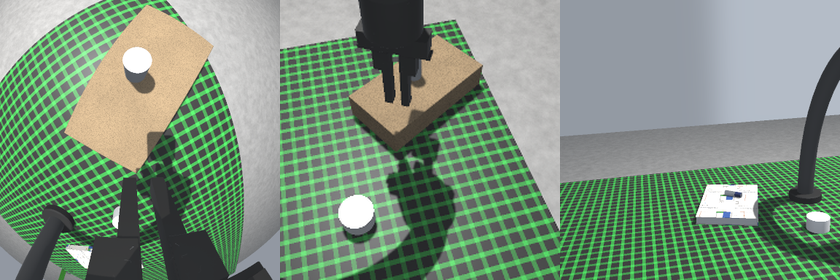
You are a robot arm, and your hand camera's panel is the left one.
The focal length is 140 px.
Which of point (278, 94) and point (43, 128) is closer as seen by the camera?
point (43, 128)

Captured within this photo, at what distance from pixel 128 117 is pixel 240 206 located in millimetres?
423

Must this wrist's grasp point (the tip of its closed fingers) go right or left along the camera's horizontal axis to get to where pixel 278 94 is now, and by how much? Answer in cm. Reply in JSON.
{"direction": "right", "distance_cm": 148.2}

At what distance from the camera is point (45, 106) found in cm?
20.7

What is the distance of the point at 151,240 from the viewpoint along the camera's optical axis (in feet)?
1.003

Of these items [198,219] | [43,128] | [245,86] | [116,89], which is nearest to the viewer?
[116,89]

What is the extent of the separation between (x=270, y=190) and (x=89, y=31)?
2302 millimetres

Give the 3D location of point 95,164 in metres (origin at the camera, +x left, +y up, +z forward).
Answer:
(0.083, -0.045, 0.240)

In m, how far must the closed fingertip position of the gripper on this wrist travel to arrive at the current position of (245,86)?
1.221

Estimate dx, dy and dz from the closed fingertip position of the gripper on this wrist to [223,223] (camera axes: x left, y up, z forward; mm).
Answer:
(-264, -222, 193)

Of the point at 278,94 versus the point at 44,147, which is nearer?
the point at 44,147

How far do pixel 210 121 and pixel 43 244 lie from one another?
0.409 metres

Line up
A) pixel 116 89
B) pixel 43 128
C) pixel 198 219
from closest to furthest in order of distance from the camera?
pixel 116 89, pixel 43 128, pixel 198 219

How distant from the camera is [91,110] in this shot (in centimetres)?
16.6

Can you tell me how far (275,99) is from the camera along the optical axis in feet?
2.837

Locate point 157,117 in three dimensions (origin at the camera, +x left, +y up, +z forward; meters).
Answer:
(-0.022, 0.029, 0.174)

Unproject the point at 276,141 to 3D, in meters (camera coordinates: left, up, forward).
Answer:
(-1.549, -0.012, 0.981)

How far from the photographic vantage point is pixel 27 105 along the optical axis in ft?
0.661

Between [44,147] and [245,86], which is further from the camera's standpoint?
[245,86]

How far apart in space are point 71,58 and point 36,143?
0.591ft

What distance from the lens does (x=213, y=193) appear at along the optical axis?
27.9cm

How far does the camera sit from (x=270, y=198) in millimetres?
1220

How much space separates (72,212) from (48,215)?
0.068 metres

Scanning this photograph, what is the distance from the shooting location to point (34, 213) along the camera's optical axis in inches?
10.52

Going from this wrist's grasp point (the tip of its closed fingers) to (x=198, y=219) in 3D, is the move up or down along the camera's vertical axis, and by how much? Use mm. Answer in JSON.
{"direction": "down", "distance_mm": 168}

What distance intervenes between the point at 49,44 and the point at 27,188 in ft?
1.105

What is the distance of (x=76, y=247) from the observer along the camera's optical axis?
295mm
